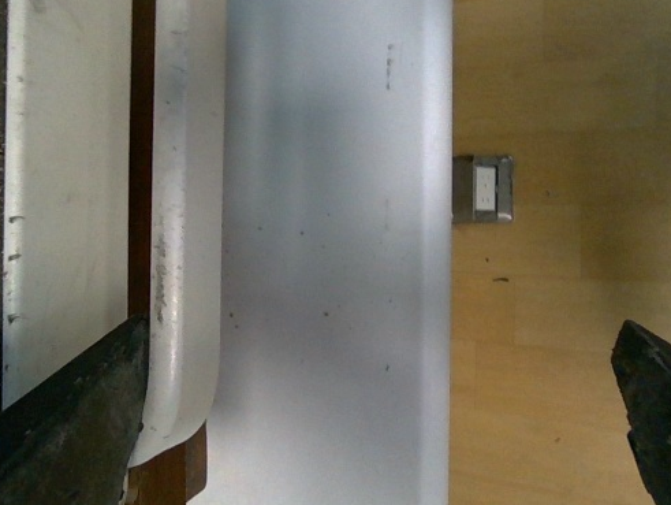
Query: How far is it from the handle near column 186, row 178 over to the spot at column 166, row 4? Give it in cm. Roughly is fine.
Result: 4
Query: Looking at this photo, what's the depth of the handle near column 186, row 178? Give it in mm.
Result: 103
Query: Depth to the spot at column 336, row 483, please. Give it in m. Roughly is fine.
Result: 0.27
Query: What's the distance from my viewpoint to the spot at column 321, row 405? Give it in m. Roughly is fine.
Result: 0.27
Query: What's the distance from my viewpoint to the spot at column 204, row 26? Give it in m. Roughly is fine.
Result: 0.11
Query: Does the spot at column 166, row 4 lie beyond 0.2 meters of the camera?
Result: nope
